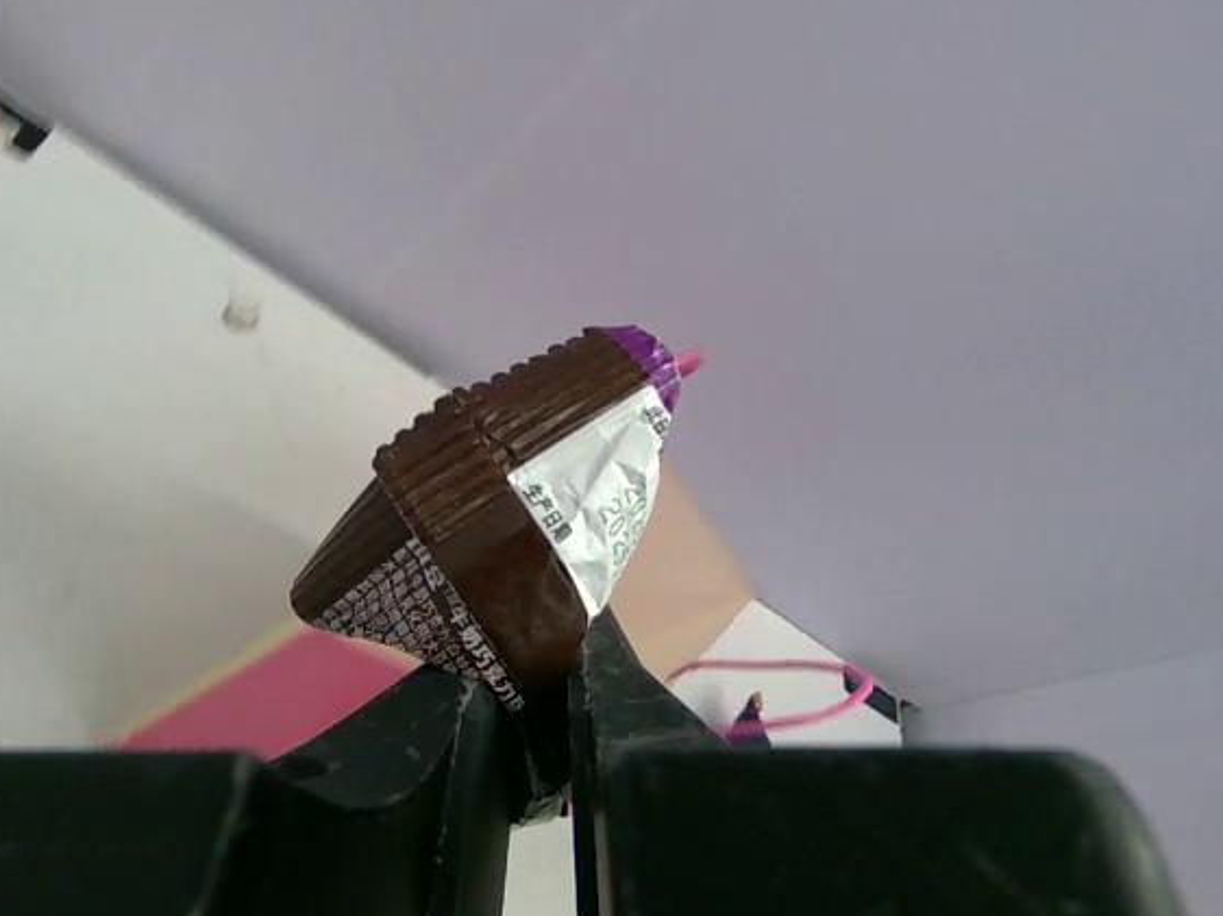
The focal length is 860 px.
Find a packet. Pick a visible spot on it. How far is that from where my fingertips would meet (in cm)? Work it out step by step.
Where the fingertips would meet: at (546, 615), depth ≈ 14.9 cm
Packet: at (475, 560), depth ≈ 11.8 cm
Forward = object depth - fingertip depth = 11.8 - 14.9 = -3.1 cm
Right of the fingertips ≈ -0.9 cm
Down from the fingertips ≈ -1.1 cm
Straight-line distance = √(forward² + right² + down²) = √((-3.1)² + (-0.9)² + (-1.1)²) = 3.4 cm
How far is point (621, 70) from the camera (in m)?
0.48
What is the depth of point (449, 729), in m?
0.09
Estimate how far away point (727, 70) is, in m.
0.47
